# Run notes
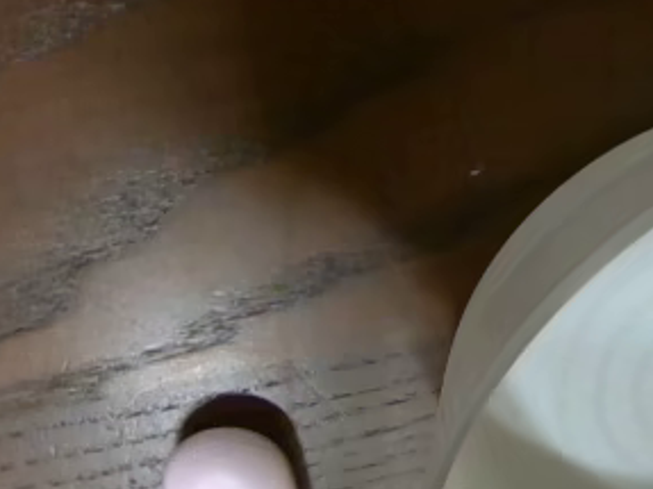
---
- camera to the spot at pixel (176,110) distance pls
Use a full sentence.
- Measured from the camera, the spot at pixel (176,110) is 111 millimetres away.
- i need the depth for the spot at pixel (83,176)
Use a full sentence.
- The range from the camera to the spot at pixel (83,176) is 115 millimetres.
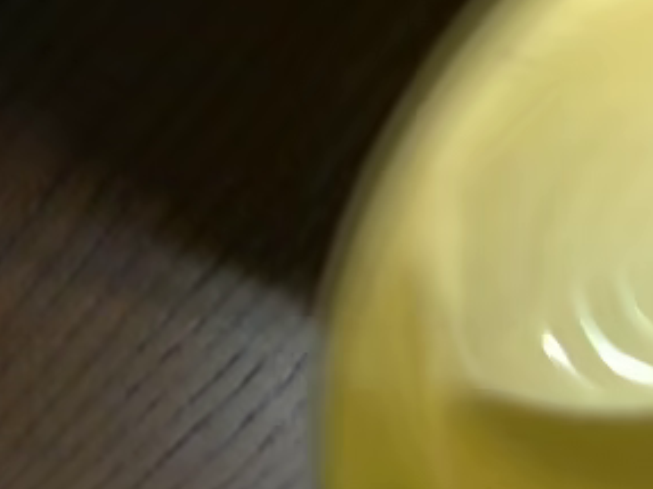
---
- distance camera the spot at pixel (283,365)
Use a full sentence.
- Relative to the camera, the spot at pixel (283,365) sits at a depth of 118 millimetres.
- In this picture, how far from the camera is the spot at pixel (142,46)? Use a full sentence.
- The scene depth at the spot at pixel (142,46) is 100 millimetres.
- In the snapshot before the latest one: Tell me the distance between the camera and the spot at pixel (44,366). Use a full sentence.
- The image puts the spot at pixel (44,366) at a depth of 127 millimetres.
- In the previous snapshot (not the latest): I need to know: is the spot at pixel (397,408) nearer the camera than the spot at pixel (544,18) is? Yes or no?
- No
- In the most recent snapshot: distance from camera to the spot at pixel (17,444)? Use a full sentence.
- Relative to the camera, the spot at pixel (17,444) sits at a depth of 124 millimetres.
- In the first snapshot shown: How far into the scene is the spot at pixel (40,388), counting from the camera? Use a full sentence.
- Along the camera's viewing axis, the spot at pixel (40,388) is 129 millimetres out.
